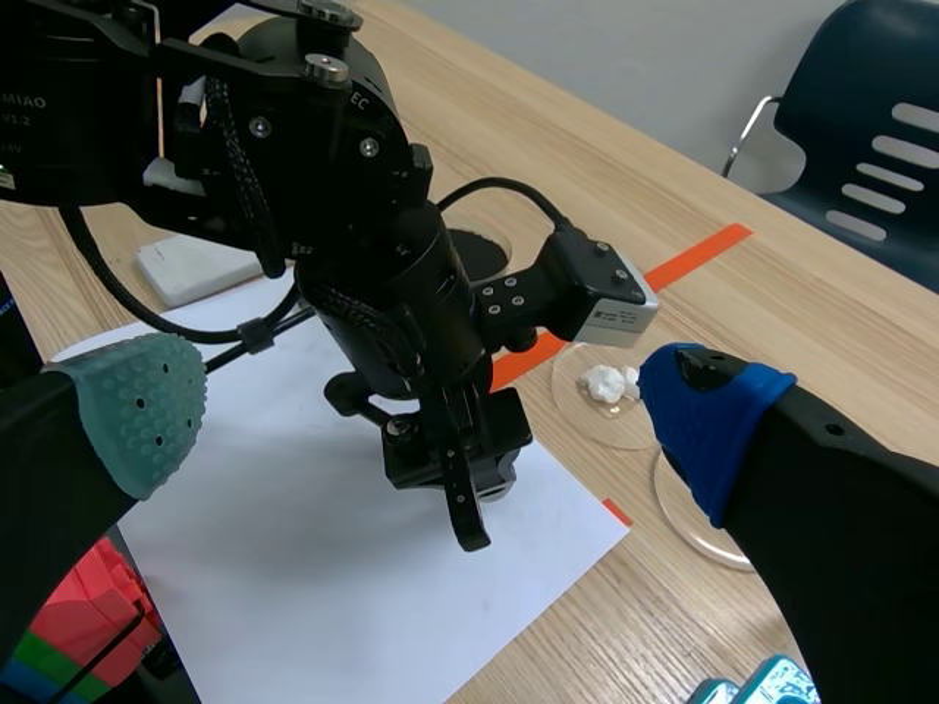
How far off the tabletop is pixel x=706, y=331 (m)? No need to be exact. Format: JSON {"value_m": 0.00}
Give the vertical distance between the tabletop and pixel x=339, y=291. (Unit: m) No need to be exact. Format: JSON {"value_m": 0.16}
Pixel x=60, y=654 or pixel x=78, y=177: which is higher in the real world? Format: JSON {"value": "pixel x=78, y=177"}
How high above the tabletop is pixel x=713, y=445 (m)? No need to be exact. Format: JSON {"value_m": 0.22}
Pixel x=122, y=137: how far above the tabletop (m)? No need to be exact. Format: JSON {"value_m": 0.21}
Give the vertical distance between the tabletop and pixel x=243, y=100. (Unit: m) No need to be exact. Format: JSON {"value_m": 0.22}
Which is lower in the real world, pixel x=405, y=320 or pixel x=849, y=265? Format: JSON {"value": "pixel x=849, y=265"}
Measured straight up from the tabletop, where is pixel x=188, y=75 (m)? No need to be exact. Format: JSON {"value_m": 0.23}
